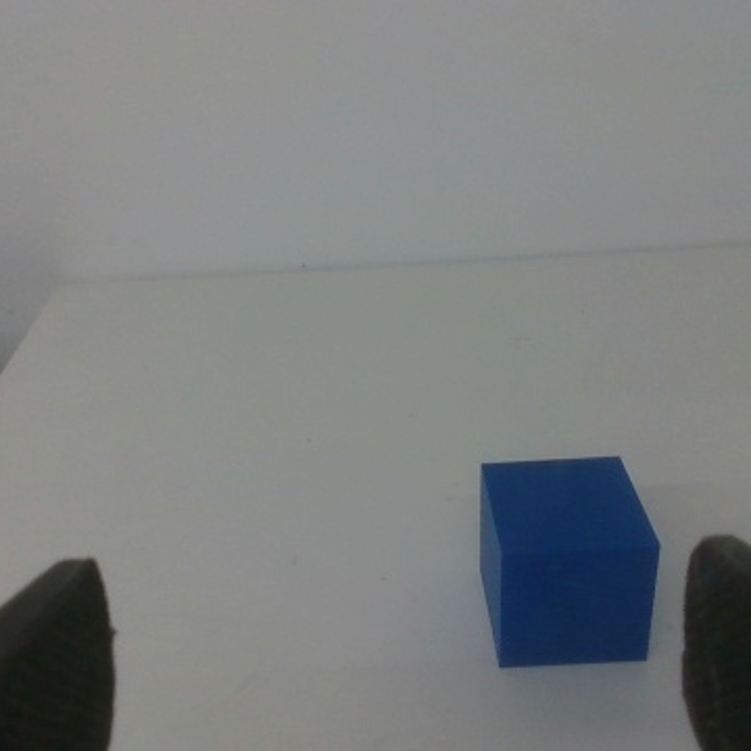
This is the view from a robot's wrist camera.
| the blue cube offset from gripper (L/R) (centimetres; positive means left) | -5.8 |
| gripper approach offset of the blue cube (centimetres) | 16.2 |
